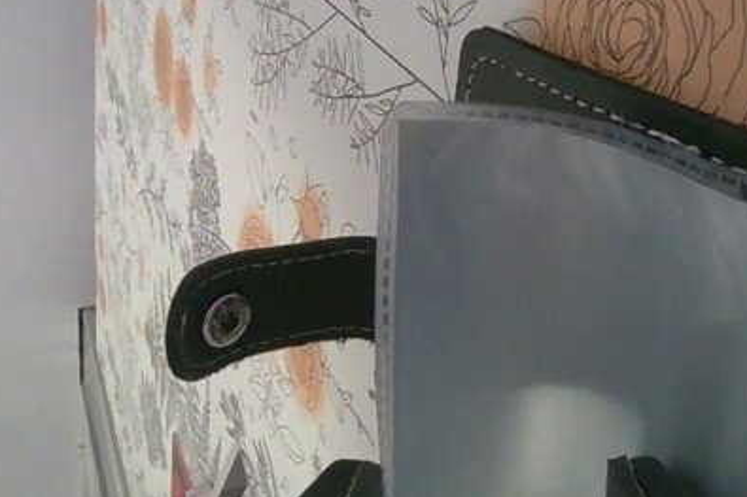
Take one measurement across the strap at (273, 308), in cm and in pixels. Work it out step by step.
Real span ~ 1.8 cm
Endpoints: (260, 250), (282, 346)
Apparent span = sqrt((282 - 260)**2 + (346 - 250)**2) = 98 px
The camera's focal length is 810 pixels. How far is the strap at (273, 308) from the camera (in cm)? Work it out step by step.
Depth = focal length * real span / apparent span = 810 * 1.8 / 98 = 14.9 cm
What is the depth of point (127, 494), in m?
0.536
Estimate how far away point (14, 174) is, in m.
0.594
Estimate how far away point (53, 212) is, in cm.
62.6
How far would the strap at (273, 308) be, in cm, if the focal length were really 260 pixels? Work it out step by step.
Depth = focal length * real span / apparent span = 260 * 1.8 / 98 = 4.8 cm
